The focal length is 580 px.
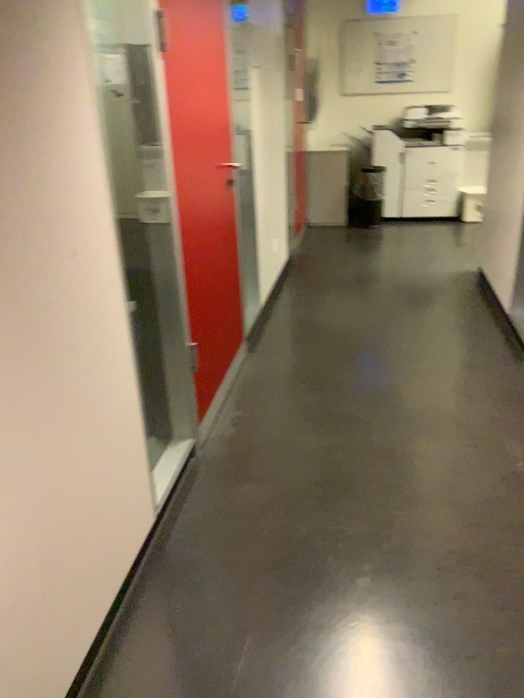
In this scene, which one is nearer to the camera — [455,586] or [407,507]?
[455,586]

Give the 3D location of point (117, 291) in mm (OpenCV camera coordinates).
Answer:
(-421, -146, 1694)

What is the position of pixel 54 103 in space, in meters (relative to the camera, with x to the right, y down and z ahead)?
(-0.45, -0.52, 1.27)

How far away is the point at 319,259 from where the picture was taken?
4.98m

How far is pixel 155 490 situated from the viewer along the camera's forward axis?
2107mm

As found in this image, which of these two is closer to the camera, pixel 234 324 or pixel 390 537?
pixel 390 537

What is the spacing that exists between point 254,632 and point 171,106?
1739mm

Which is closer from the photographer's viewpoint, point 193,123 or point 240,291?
point 193,123

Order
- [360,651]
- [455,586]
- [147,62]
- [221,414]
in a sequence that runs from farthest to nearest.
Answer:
[221,414], [147,62], [455,586], [360,651]

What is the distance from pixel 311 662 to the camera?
1.51 m

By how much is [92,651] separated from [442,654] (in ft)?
3.04

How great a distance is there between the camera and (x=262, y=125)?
13.1 ft

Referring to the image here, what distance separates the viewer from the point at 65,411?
135cm

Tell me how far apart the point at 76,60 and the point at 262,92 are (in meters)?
2.84

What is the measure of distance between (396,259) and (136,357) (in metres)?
3.20

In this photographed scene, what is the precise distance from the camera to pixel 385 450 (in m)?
2.37

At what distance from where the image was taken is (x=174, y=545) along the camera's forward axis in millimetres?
1924

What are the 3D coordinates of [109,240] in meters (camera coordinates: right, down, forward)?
(-0.43, -0.29, 1.62)

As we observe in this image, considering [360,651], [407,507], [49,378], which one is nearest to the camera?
[49,378]

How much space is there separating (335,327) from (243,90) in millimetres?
1592

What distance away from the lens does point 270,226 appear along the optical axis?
14.3 feet

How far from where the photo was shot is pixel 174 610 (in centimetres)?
168

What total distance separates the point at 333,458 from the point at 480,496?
570mm
